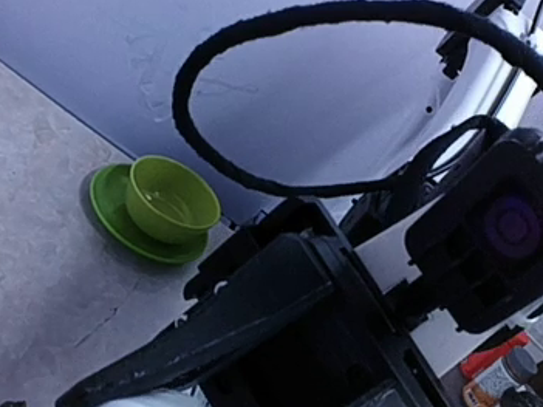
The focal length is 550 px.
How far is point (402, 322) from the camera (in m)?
0.161
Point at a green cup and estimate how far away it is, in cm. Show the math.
Pixel: (177, 197)
Edges: (133, 165), (202, 234)
Size in the image = √((202 - 133)² + (234 - 165)²) = 98 px
True size ≈ 10.9 cm
Depth = focal length × true size / size in the image = 550 × 10.9 / 98 = 61.2 cm
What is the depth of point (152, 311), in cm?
51.3
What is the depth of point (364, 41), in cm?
68.1
